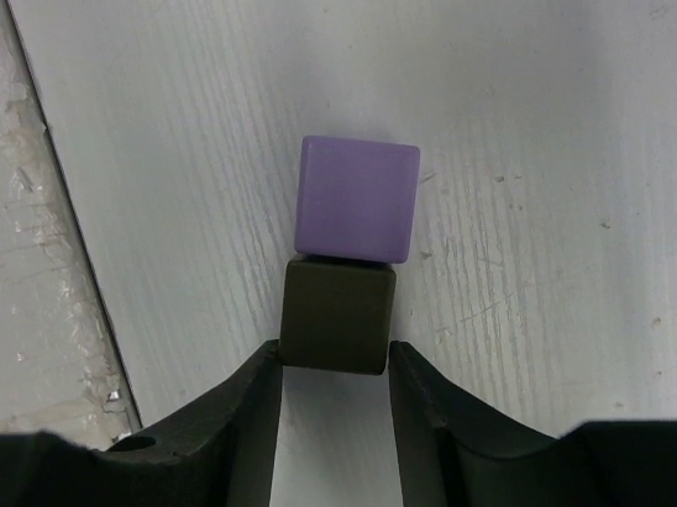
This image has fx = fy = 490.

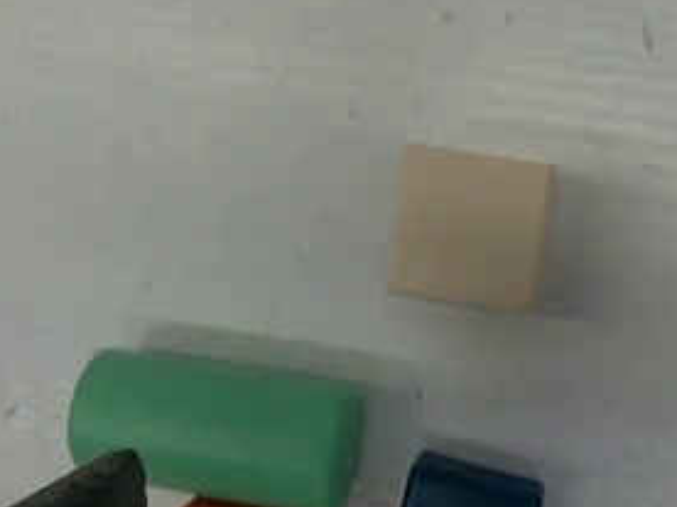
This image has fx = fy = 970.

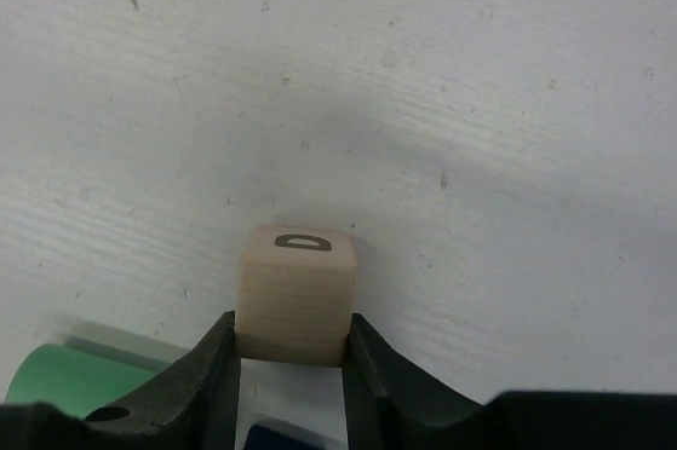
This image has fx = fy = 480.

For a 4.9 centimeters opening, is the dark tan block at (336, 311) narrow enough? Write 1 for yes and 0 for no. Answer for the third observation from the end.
1
